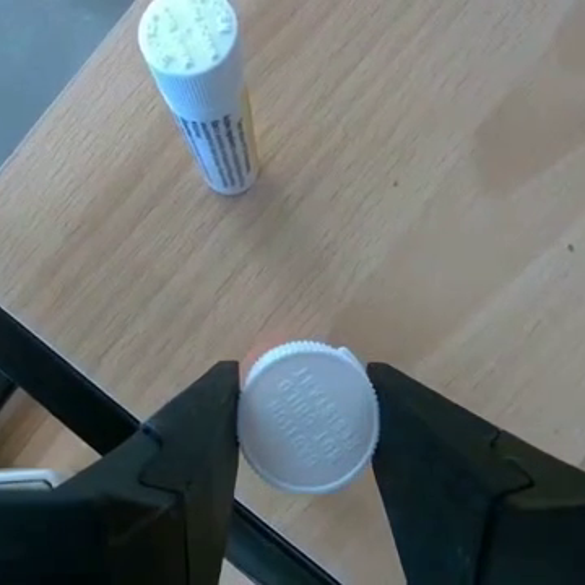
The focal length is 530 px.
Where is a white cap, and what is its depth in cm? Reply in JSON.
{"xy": [304, 418], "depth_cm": 9.2}
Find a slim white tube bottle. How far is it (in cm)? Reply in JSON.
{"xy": [200, 90], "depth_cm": 9.9}
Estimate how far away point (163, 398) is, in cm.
15.8
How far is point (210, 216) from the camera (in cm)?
16.3
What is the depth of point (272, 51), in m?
0.166
